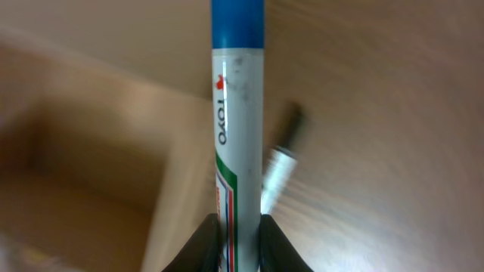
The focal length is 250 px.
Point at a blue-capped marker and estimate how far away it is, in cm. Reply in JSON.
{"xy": [237, 14], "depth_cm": 6.6}
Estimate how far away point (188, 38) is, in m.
0.227
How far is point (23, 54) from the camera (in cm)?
25.2
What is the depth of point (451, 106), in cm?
20.5
